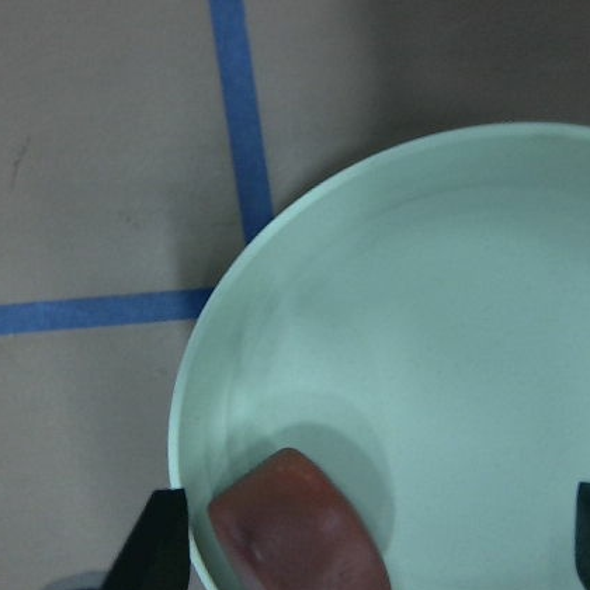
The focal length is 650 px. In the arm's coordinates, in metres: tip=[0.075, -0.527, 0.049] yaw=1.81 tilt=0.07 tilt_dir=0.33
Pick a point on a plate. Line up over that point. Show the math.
Plate: at (502, 315)
Going straight down, the gripper lands at: (365, 419)
Offset right in the picture ≈ 0.043 m
Offset up in the picture ≈ 0.035 m
Picture right, in the arm's axes = (cos(yaw), sin(yaw)) = (cos(1.81), sin(1.81)) = (-0.237, 0.972)
Picture up, in the arm's axes = (-sin(yaw), cos(yaw)) = (-0.972, -0.237)
Move = offset right * picture right + offset up * picture up = 0.043 * (-0.237, 0.972) + 0.035 * (-0.972, -0.237) = (-0.044, 0.034) m
Target = tip + move = (0.075, -0.527) + (-0.044, 0.034) = (0.031, -0.493) m
Distance to move = sqrt((-0.044)^2 + 0.034^2) = 0.056 m
Lined up already (within 0.02 m)? 0.056 >= 0.02, so no
